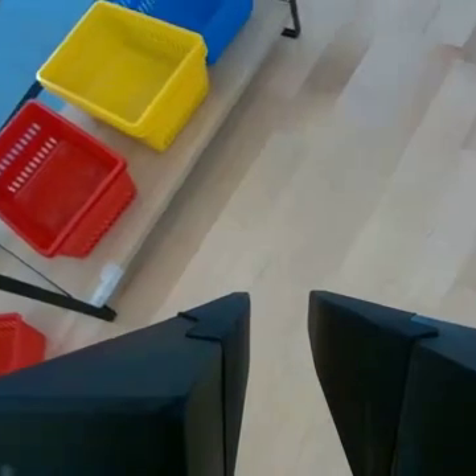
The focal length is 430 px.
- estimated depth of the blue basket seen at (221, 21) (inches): 18.2
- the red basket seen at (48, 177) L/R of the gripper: left
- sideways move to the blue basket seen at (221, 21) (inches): left 1.0
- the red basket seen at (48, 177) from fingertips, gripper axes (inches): left 8.7, down 1.6, forward 14.9
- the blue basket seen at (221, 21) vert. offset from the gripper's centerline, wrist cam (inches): up 4.8
